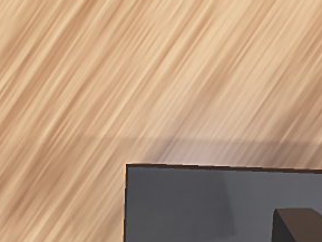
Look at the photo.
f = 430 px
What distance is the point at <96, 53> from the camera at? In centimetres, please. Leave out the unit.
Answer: 15.6
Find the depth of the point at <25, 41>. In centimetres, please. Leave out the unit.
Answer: 15.8
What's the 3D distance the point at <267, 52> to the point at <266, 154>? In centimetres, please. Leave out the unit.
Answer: 3.6
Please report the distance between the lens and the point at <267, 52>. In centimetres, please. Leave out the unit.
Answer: 15.3
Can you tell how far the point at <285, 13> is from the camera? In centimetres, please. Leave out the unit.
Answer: 15.3
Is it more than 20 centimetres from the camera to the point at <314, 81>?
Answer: no
